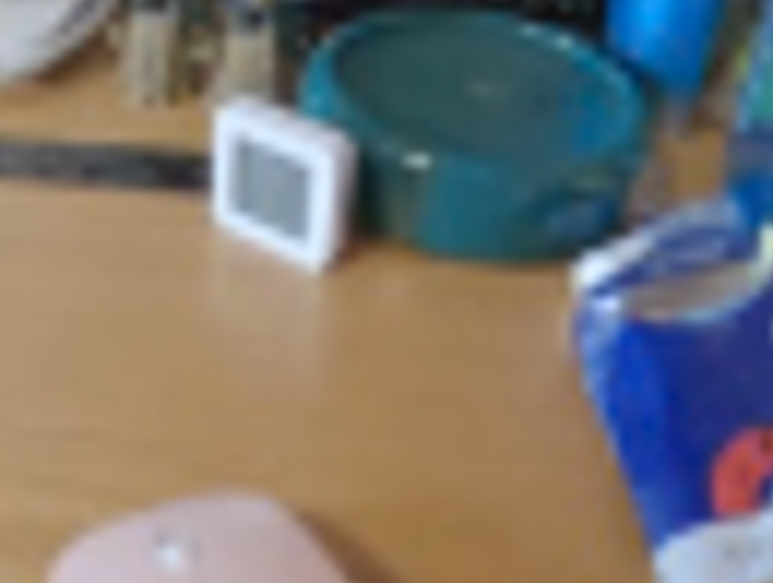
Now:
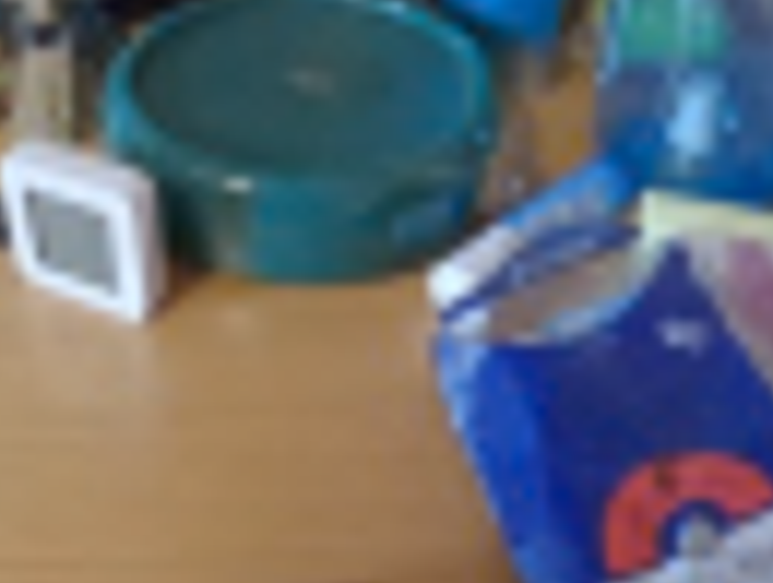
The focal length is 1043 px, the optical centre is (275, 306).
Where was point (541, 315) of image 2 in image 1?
[671, 303]
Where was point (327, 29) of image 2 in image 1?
[503, 51]
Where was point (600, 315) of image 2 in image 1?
[722, 309]
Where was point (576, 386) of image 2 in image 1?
[698, 363]
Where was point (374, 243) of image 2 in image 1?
[529, 234]
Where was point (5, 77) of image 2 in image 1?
[210, 53]
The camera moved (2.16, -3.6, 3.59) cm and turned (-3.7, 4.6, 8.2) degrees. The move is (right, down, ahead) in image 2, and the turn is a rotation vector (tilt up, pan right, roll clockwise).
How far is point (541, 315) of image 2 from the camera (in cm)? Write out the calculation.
Match in image 1: (671, 303)
Lens distortion: too large to triangulate
Depth by eye ≈ 25.6 cm
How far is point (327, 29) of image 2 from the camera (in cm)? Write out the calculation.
Match in image 1: (503, 51)
Lens distortion: too large to triangulate
Depth by eye ≈ 33.7 cm
